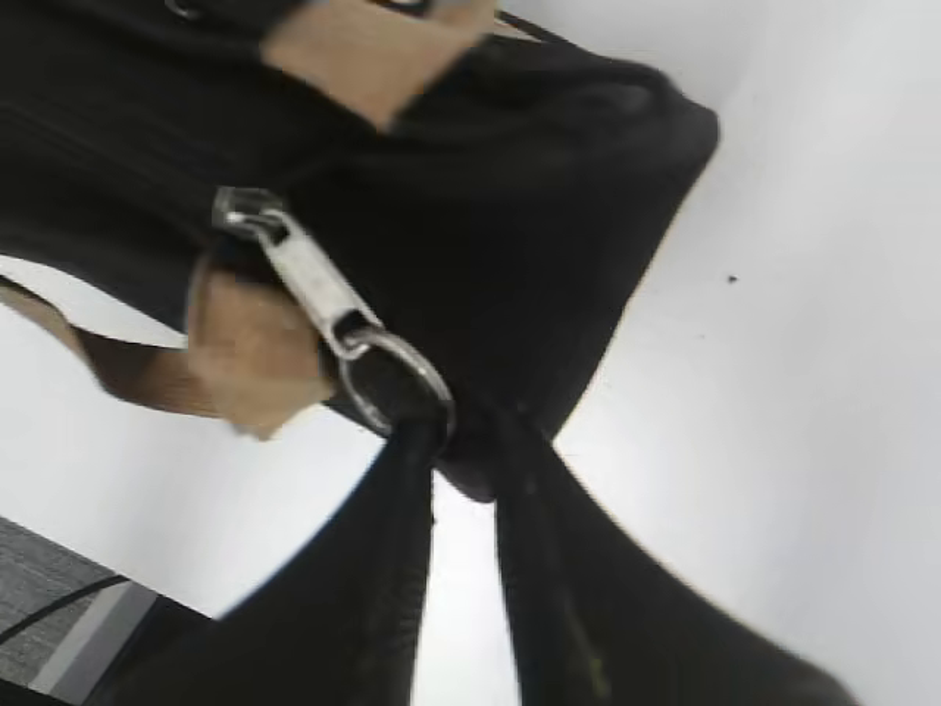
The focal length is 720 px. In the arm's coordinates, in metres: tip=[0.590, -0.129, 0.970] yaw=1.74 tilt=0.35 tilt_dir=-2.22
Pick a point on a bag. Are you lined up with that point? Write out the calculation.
Bag: pixel (494, 221)
Spot straight below the gripper: (565, 317)
Offset right in the image ≈ -0.025 m
Offset up in the image ≈ 0.039 m
Image right, in the arm's axes = (cos(yaw), sin(yaw)) = (cos(1.74), sin(1.74)) = (-0.168, 0.986)
Image up, in the arm's axes = (-sin(yaw), cos(yaw)) = (-0.986, -0.168)
Move = offset right · image right + offset up · image up = -0.025 · (-0.168, 0.986) + 0.039 · (-0.986, -0.168) = (-0.034, -0.031) m
Goal = tip + move = (0.590, -0.129) + (-0.034, -0.031) = (0.556, -0.160) m
Distance to move = √((-0.034)² + (-0.031)²) = 0.046 m
Lined up (within 0.02 m)? 0.046 ≥ 0.02, so no
